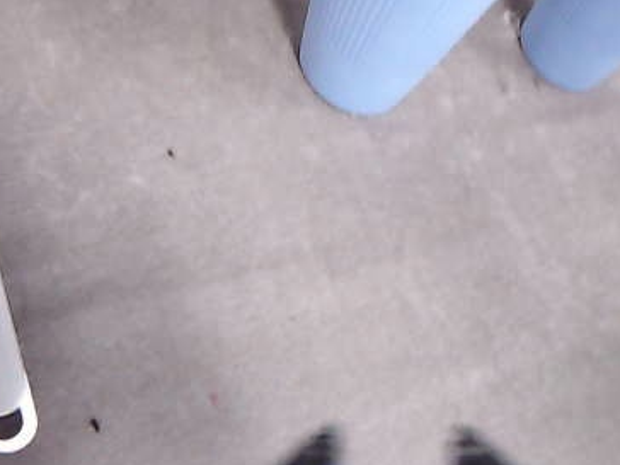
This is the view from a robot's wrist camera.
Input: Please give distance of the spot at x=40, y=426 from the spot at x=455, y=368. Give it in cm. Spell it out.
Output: seventeen centimetres
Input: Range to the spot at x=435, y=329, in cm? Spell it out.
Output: thirty-four centimetres
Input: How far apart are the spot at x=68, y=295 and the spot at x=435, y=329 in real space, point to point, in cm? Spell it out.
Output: fifteen centimetres
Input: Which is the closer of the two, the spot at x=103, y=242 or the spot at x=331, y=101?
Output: the spot at x=103, y=242
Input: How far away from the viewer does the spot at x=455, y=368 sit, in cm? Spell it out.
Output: thirty-four centimetres
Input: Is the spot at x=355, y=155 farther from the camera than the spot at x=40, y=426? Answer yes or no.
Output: yes
